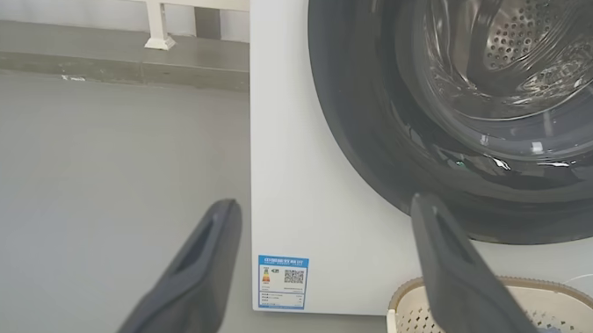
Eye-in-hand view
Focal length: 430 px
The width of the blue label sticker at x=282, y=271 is 6 cm.
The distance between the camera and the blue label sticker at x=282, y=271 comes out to 54 cm.
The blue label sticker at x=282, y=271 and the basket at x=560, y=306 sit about 35 cm from each other.
